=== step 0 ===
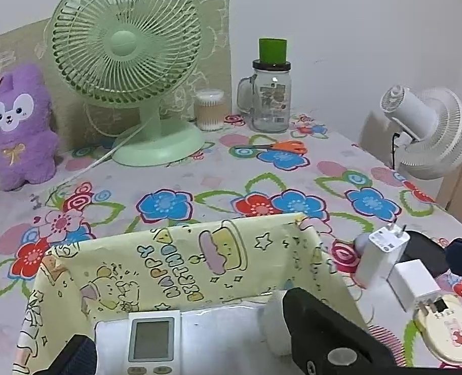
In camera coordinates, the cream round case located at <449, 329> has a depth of 22.8 centimeters.
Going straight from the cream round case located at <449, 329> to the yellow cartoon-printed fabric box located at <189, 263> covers 25.9 centimeters.
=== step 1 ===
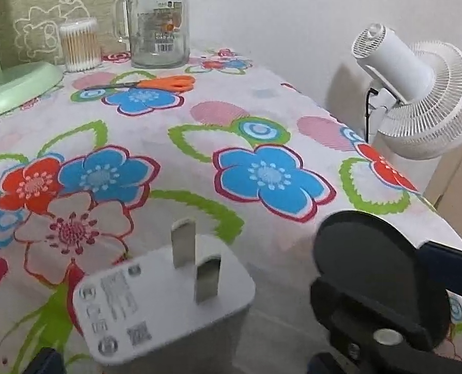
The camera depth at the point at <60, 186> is 19.2 centimeters.
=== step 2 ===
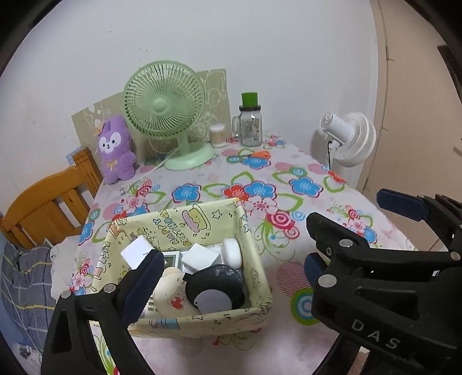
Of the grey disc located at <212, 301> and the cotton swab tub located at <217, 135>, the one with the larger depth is the cotton swab tub.
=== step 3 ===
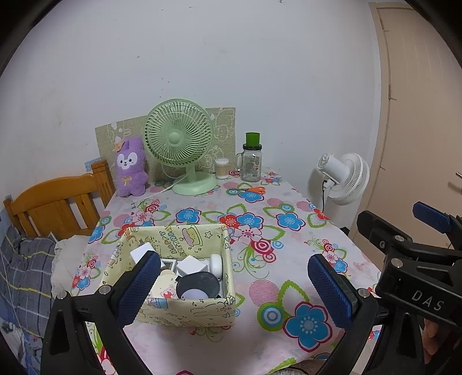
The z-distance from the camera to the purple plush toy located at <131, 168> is 57.2 centimeters.
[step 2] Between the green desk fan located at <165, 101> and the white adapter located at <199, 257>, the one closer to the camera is the white adapter.
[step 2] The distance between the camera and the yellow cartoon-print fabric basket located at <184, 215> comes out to 23.8 centimeters.
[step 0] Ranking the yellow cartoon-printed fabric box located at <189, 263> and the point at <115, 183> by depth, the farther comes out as the point at <115, 183>.
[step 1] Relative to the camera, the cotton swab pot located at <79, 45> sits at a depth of 39.0 centimeters.
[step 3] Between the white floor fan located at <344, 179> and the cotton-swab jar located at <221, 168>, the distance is 60.1 centimeters.
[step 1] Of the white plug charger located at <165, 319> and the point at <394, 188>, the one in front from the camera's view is the white plug charger located at <165, 319>.
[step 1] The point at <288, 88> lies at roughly 36.8 centimeters from the camera.
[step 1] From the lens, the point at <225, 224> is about 17.6 centimeters away.
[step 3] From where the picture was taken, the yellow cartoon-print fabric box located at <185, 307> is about 18.5 centimeters away.
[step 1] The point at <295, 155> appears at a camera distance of 24.4 centimeters.
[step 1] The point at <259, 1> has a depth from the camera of 53.0 centimeters.
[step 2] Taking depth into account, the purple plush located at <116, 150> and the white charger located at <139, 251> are 41.9 centimeters apart.
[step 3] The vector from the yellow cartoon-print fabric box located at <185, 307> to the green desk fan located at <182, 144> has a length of 42.4 centimeters.
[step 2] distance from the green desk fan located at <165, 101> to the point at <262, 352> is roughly 50.2 centimeters
